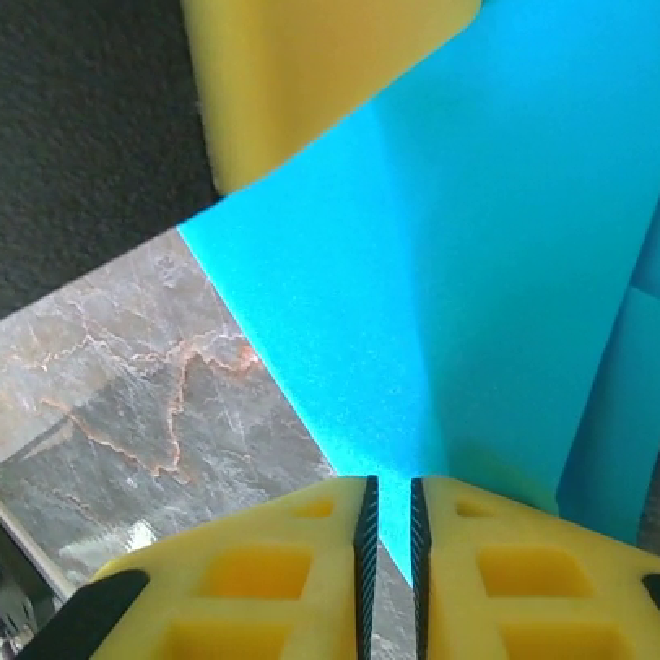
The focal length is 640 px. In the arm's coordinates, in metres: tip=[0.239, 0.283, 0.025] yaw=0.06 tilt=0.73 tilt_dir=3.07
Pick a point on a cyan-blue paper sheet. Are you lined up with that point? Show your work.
Cyan-blue paper sheet: pixel (426, 277)
Spot straight below the gripper: (427, 480)
Error right in the image ≈ -0.002 m
Error up in the image ≈ 0.033 m
Image right, in the arm's axes = (cos(yaw), sin(yaw)) = (cos(0.06), sin(0.06)) = (0.998, 0.060)
Image up, in the arm's axes = (-sin(yaw), cos(yaw)) = (-0.060, 0.998)
Move = error right × image right + error up × image up = -0.002 × (0.998, 0.060) + 0.033 × (-0.060, 0.998) = (-0.004, 0.033) m
New position = tip + move = (0.239, 0.283) + (-0.004, 0.033) = (0.235, 0.316) m
Length of the move = √((-0.004)² + 0.033²) = 0.033 m
Lined up (within 0.02 m)? 0.033 ≥ 0.02, so no
